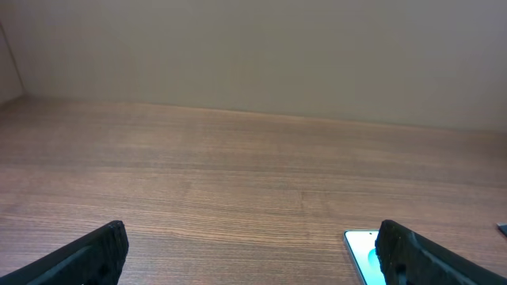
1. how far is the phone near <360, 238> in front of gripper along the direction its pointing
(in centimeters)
approx. 16.1 centimeters
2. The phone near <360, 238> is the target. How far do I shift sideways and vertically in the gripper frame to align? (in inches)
right 5.2 inches and down 6.8 inches
